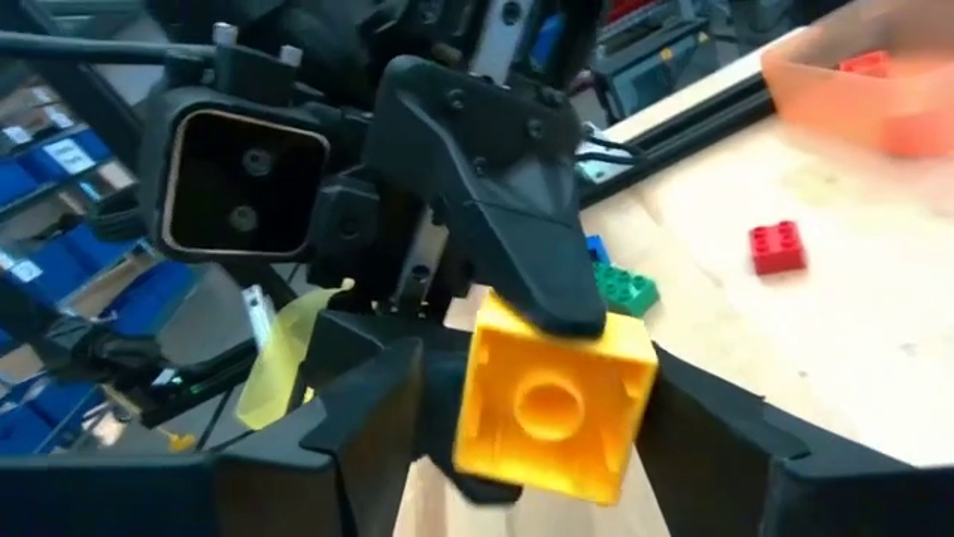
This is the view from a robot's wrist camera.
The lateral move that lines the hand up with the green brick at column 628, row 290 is 10.4 cm right.
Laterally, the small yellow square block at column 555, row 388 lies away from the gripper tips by 0.3 cm right.
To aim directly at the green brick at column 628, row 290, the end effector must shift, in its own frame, down.
